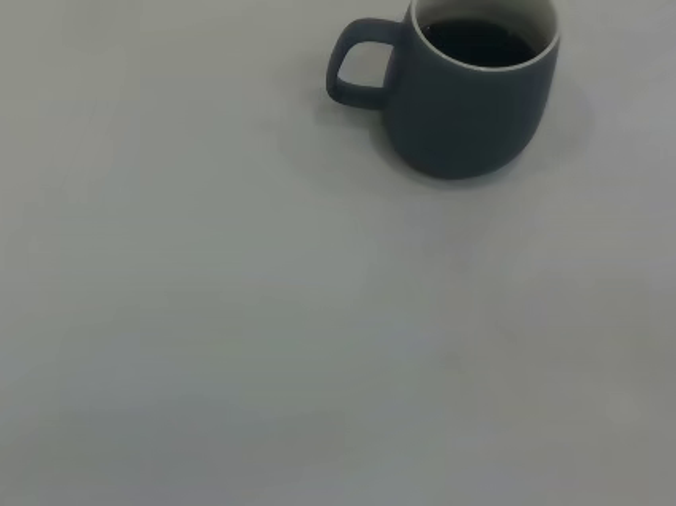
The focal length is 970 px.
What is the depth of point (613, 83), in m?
0.63
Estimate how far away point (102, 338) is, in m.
0.54
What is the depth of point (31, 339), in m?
0.54
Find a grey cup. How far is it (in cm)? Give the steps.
Location: (458, 118)
Opposite edges: (326, 89), (549, 89)
Span in pixels = 549 − 326 = 223 px
Physical span ≈ 13.0 cm
Depth = focal length × physical span / span in pixels = 970 × 13.0 / 223 = 56.5 cm
